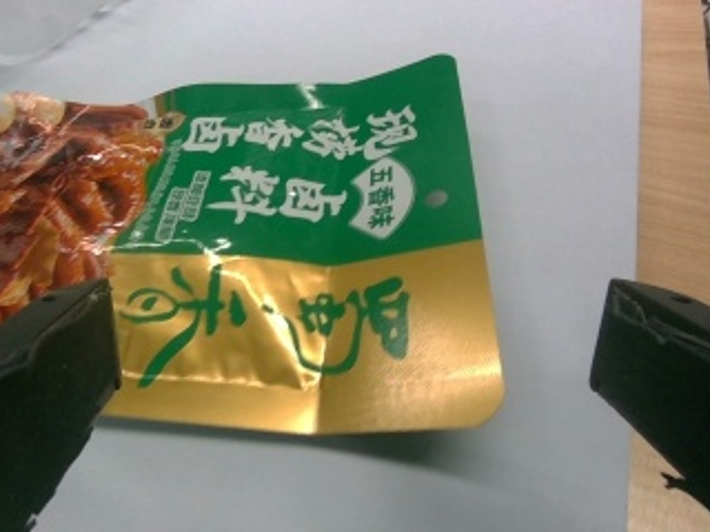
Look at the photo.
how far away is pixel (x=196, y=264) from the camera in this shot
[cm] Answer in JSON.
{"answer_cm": 16.9}
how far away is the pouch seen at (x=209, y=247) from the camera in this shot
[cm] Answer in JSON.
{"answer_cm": 17.3}
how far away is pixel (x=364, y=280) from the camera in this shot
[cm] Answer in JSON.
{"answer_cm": 16.2}
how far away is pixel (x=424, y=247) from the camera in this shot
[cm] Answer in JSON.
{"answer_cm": 16.2}
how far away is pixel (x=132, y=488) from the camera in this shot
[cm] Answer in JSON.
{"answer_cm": 13.9}
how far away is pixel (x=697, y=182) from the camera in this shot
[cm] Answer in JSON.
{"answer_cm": 22.6}
